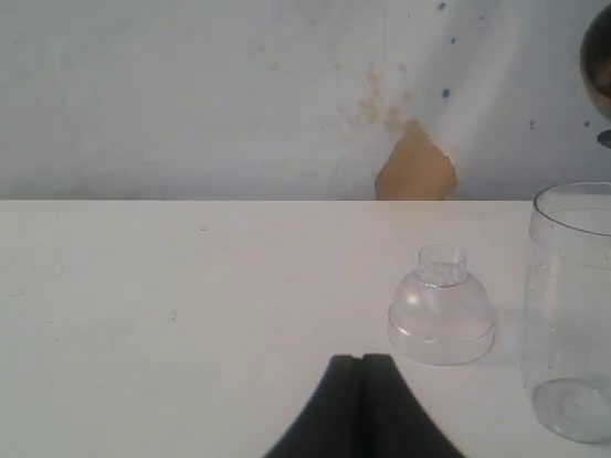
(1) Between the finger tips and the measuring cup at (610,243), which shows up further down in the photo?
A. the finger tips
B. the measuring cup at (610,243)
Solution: A
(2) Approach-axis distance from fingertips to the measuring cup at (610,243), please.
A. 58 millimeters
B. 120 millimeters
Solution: B
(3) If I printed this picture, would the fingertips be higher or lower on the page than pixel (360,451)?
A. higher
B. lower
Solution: A
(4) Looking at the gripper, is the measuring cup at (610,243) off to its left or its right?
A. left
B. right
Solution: B
